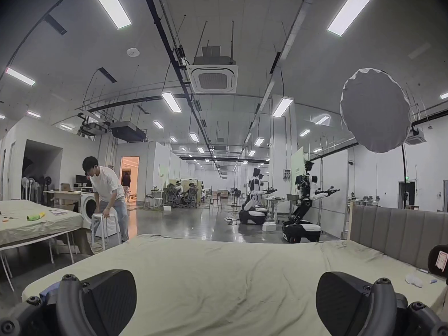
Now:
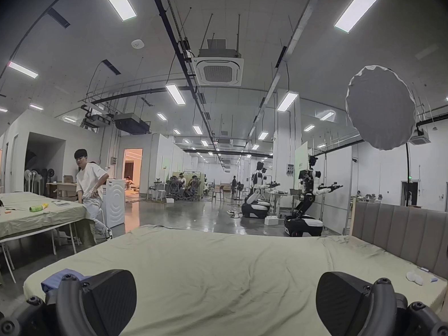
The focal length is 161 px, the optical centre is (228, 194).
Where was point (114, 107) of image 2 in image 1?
[111, 115]
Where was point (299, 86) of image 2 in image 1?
[294, 91]
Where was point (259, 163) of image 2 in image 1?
[256, 169]
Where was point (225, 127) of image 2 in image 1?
[221, 134]
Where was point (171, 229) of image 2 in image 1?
[168, 238]
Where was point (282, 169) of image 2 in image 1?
[278, 175]
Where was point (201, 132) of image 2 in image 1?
[198, 140]
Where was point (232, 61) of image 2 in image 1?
[227, 68]
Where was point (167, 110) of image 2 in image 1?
[164, 118]
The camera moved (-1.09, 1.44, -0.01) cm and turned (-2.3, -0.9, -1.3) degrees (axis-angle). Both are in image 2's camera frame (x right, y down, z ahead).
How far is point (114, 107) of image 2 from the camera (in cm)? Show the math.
In image 1: (111, 115)
Lens distortion: too large to triangulate
Depth ≈ 575.8 cm
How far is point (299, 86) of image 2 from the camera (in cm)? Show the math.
In image 1: (294, 91)
Lens distortion: too large to triangulate
Depth ≈ 530.8 cm
